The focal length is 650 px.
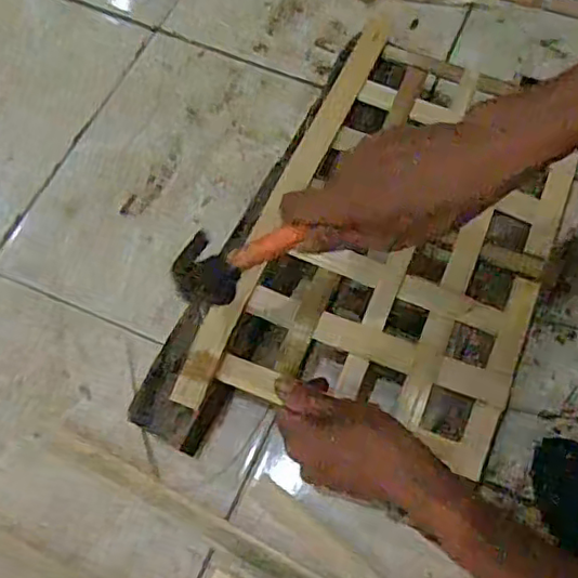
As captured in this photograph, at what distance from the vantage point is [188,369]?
50.0 centimetres

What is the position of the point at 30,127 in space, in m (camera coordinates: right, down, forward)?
(-0.251, -0.162, 0.666)

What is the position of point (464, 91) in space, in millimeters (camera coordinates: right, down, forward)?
(164, -184, 575)

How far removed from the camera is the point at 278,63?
66.4 cm

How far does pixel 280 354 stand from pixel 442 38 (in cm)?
39.9

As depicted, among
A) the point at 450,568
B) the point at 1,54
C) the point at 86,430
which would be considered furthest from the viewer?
the point at 1,54

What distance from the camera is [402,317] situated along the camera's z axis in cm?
50.7

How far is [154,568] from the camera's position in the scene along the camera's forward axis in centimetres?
50.6

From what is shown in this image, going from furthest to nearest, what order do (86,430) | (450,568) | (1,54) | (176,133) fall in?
(1,54), (176,133), (86,430), (450,568)

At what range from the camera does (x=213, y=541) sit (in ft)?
1.676

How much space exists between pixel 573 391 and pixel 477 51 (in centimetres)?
37.1

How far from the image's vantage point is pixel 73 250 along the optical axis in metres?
0.612

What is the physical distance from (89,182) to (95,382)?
0.192 meters

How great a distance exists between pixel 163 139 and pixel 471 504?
0.435 meters

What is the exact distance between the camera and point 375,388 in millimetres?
495

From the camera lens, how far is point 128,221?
2.027ft

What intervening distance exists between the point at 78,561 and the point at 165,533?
6.3cm

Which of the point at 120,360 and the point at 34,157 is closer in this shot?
the point at 120,360

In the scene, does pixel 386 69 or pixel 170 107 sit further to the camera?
pixel 170 107

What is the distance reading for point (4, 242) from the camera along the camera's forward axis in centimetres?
62.2

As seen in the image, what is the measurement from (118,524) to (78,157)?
0.338 m

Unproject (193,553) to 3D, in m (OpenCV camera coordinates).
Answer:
(-0.069, 0.196, 0.509)
